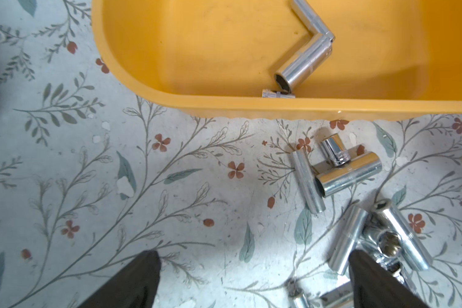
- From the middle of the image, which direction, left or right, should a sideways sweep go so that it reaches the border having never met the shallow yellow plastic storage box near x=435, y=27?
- Left
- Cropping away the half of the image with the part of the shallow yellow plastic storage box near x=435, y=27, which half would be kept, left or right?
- Left
